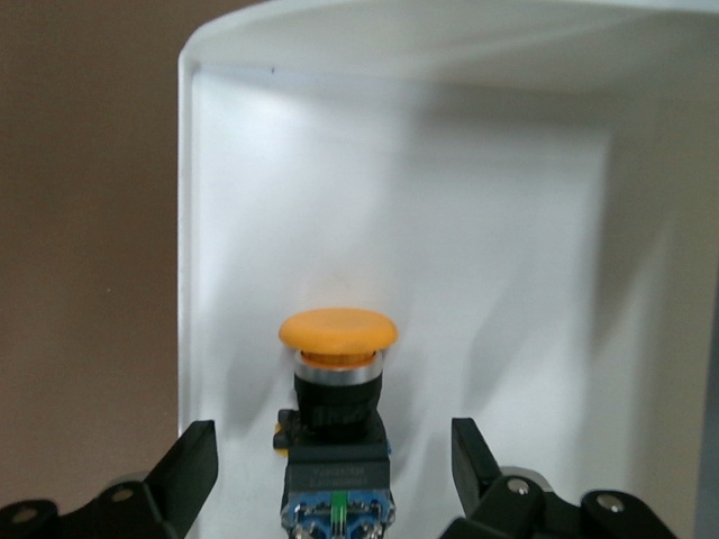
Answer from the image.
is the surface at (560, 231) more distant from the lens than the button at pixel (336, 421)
yes

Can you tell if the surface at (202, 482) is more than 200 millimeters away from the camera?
no

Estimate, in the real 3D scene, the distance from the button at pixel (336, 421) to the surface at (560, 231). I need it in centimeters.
11.1 centimeters

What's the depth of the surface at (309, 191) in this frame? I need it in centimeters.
15.9 centimeters

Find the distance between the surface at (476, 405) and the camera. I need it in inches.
6.8 inches

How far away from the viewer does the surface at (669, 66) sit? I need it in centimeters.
14.1 centimeters

